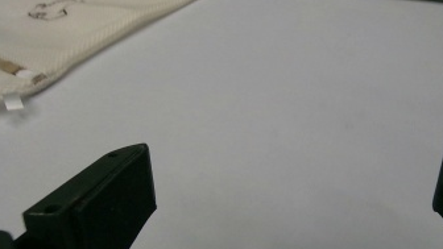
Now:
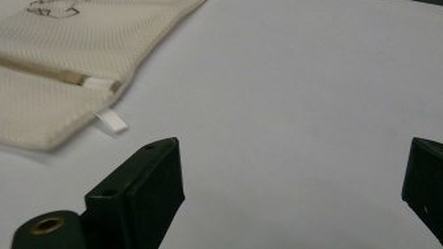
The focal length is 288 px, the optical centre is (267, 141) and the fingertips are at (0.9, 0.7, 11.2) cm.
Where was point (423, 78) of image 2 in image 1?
[384, 70]
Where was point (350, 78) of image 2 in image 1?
[313, 74]
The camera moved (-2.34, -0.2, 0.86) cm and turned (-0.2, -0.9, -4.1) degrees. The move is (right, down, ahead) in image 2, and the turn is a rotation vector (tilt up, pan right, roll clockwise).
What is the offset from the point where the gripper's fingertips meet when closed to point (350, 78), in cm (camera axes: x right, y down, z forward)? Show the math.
Same point in image 1: (313, 74)
Lens distortion: small
With the camera's turn undone = (313, 74) rotated by (0.2, 0.9, 4.1) degrees = (322, 76)
Parallax in x = 322 - 350 = -28 px
Pixels from centre = 322 - 267 = 55 px
Depth = (focal length * move right - pixels from centre * move ahead) / parallax = (288 * (-2.34) - 55 * 0.86) / (-28) = (-673.92 - 47.3) / (-28) = -721.22 / (-28) = 25.8 cm
Right of the camera = (x - centre x) * depth / focal length = (350 - 267) * 25.8 / 288 = 7.4 cm
Down from the camera = (y - centre y) * depth / focal length = (78 - 141) * 25.8 / 288 = -5.6 cm
Offset = (right, down, depth) - fingertips = (7.4, -5.6, 25.8) - (0.9, 0.7, 11.2) = (6.5, -6.3, 14.6) cm
Between the fingers? no
